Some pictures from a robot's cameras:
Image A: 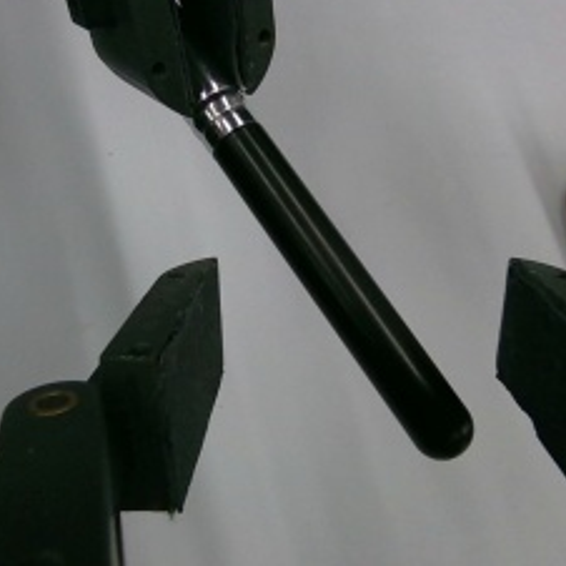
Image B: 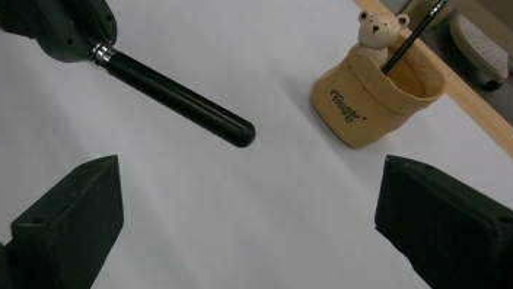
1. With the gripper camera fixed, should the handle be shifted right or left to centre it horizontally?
right
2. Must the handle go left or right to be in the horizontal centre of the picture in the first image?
left
